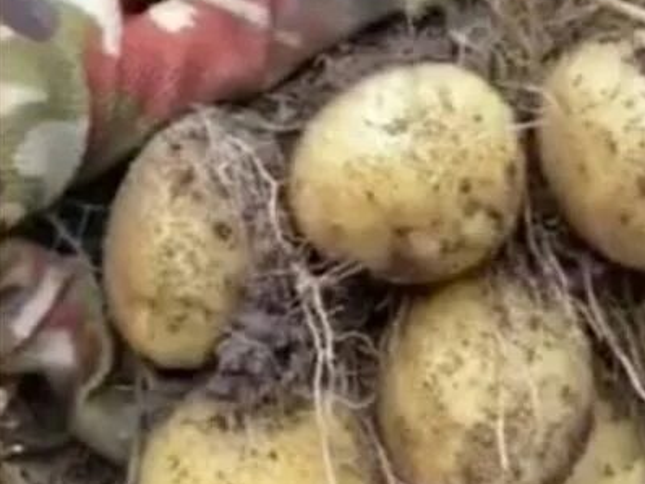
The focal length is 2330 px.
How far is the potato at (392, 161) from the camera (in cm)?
76.2
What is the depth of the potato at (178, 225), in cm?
77.4
